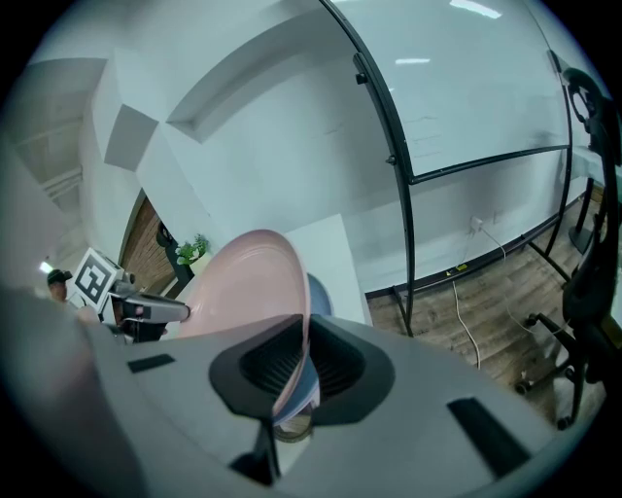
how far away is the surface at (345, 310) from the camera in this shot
20.6 cm

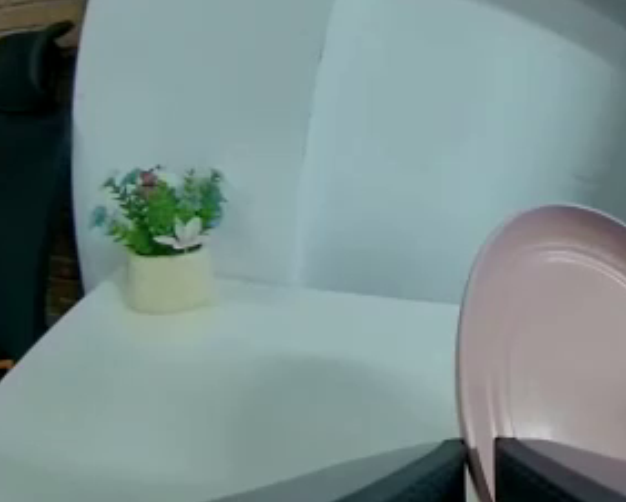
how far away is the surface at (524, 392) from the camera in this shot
11.5 cm

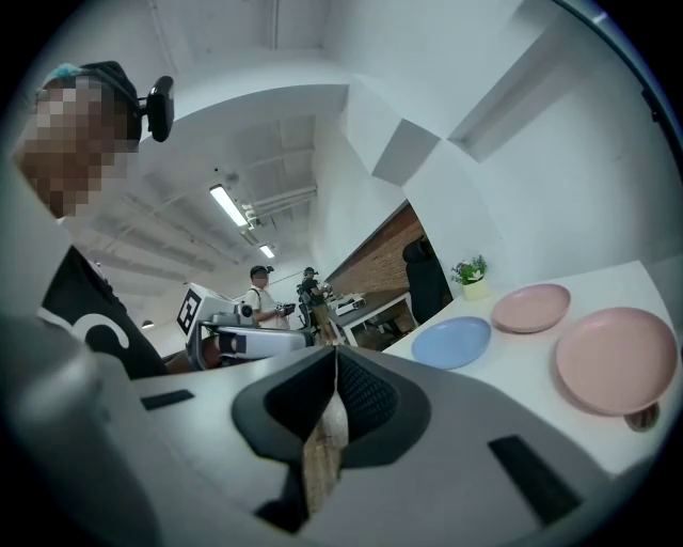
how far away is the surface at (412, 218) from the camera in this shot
121.3 cm

